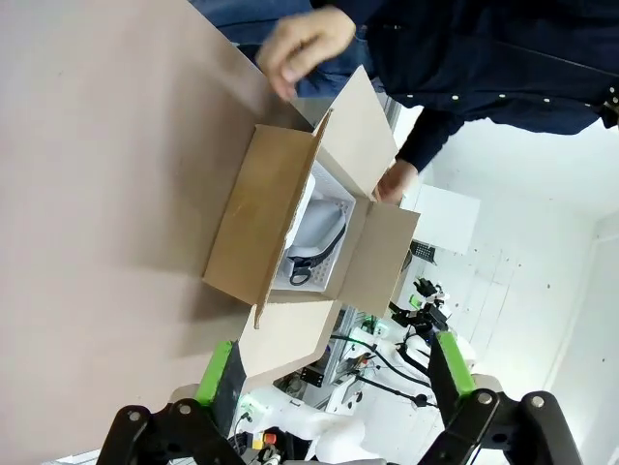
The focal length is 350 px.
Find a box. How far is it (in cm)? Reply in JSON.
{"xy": [353, 144], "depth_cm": 59.1}
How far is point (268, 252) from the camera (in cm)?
46.8
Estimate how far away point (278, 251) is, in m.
0.451
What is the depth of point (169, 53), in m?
0.335
